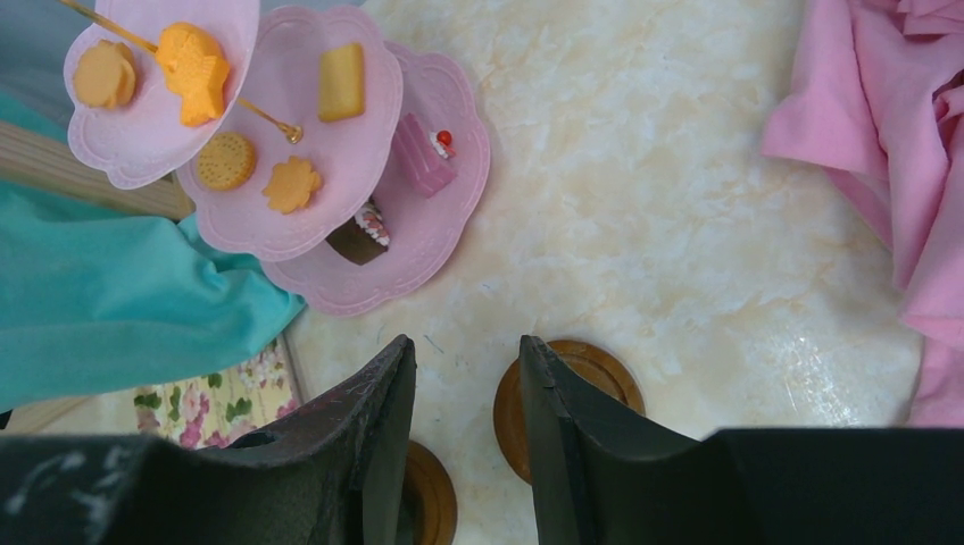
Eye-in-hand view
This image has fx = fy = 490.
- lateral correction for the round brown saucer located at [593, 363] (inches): right by 3.3
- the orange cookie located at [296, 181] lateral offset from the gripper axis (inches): left by 5.0
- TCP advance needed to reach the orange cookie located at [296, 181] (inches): 7.7
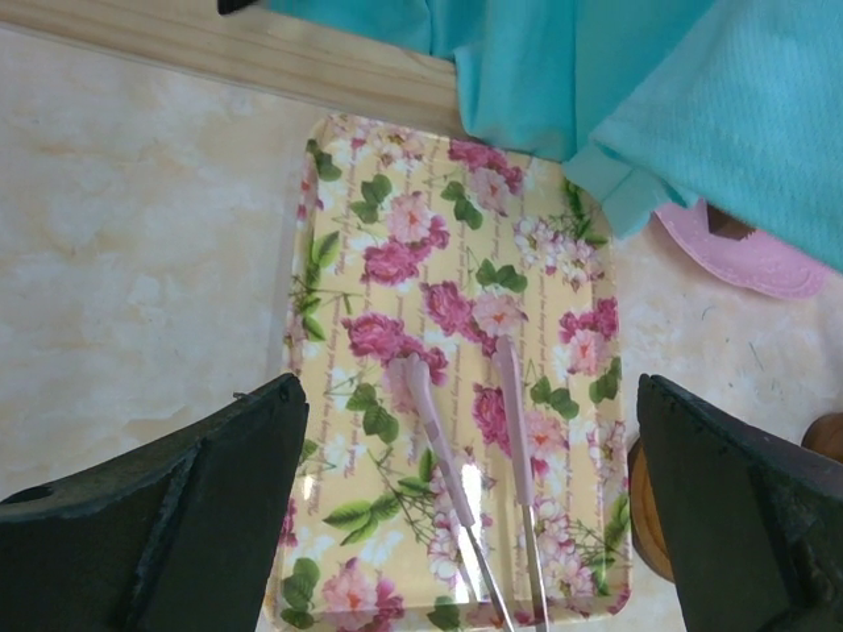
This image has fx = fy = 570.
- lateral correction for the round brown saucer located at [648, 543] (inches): right by 4.4
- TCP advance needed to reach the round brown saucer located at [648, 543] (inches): 1.6
